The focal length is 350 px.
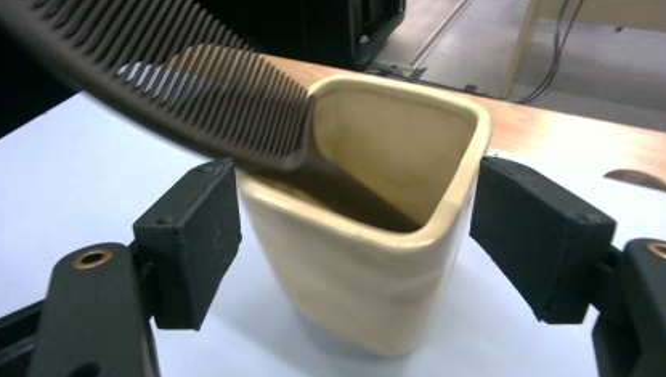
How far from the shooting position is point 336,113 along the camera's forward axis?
0.176 metres

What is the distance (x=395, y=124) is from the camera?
0.553 feet

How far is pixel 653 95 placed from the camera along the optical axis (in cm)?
134.0

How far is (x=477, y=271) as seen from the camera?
0.700 ft

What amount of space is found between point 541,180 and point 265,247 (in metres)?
0.104

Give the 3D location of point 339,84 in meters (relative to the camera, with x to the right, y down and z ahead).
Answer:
(0.003, -0.049, 0.165)

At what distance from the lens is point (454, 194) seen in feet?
0.329

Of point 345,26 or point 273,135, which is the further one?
point 345,26

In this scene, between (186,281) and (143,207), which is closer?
(186,281)

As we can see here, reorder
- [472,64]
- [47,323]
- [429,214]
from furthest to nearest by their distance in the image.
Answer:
[472,64] → [429,214] → [47,323]

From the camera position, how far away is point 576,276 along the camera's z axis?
75mm

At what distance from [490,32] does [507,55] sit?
9.58 inches

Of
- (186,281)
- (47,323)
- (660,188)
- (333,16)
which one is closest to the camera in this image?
(47,323)

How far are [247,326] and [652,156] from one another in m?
0.344

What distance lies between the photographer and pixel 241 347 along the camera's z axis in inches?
7.69

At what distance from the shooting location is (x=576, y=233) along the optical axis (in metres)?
0.071

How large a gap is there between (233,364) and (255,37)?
53.64 inches

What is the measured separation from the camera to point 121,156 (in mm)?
317

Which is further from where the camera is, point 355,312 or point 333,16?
point 333,16

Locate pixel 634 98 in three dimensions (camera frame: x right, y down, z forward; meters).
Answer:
(1.165, -0.347, 1.341)

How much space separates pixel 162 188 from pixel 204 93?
196 millimetres

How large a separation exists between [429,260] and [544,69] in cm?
174.8

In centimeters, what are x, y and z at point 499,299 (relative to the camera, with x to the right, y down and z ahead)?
(9.6, 6.4, 20.1)
